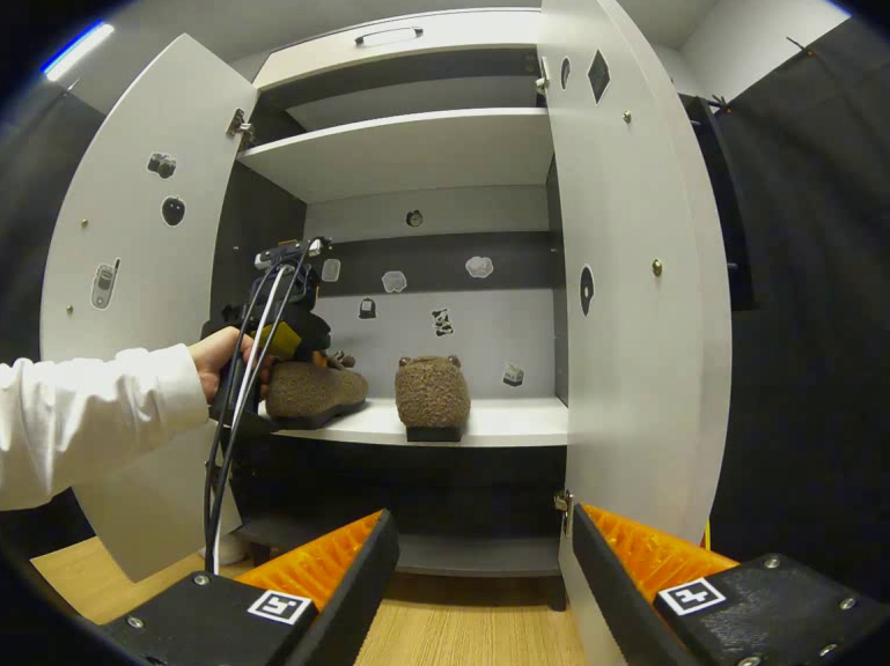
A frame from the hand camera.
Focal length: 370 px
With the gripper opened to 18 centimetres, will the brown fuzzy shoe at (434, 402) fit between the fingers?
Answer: yes
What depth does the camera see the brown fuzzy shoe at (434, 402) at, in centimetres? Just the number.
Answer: 36.2
